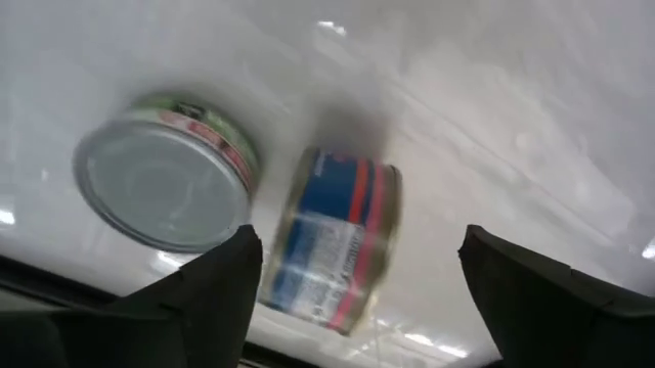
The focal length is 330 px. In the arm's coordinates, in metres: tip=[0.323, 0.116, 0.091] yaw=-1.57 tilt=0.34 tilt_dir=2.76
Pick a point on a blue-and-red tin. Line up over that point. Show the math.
Blue-and-red tin: at (334, 240)
Where the gripper would land: (361, 244)
Gap right in the image ≈ -0.008 m
Gap up in the image ≈ 0.004 m
Image right, in the arm's axes = (cos(yaw), sin(yaw)) = (cos(-1.57), sin(-1.57)) = (0.001, -1.000)
Image up, in the arm's axes = (-sin(yaw), cos(yaw)) = (1.000, 0.001)
Move = gap right * image right + gap up * image up = -0.008 * (0.001, -1.000) + 0.004 * (1.000, 0.001) = (0.004, 0.008) m
Target = tip + move = (0.323, 0.116) + (0.004, 0.008) = (0.327, 0.124) m
Distance to move = sqrt(0.004^2 + 0.008^2) = 0.009 m
Lined up already (within 0.02 m)? 0.009 < 0.02, so yes
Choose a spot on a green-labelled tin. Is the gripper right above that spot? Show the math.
Green-labelled tin: at (164, 171)
Where the gripper would land: (361, 244)
Gap right in the image ≈ -0.088 m
Gap up in the image ≈ 0.000 m
Image right, in the arm's axes = (cos(yaw), sin(yaw)) = (cos(-1.57), sin(-1.57)) = (0.001, -1.000)
Image up, in the arm's axes = (-sin(yaw), cos(yaw)) = (1.000, 0.001)
Move = gap right * image right + gap up * image up = -0.088 * (0.001, -1.000) + 0.000 * (1.000, 0.001) = (0.000, 0.088) m
Target = tip + move = (0.323, 0.116) + (0.000, 0.088) = (0.323, 0.204) m
Distance to move = sqrt(0.000^2 + 0.088^2) = 0.088 m
Lined up (within 0.02 m)? 0.088 >= 0.02, so no
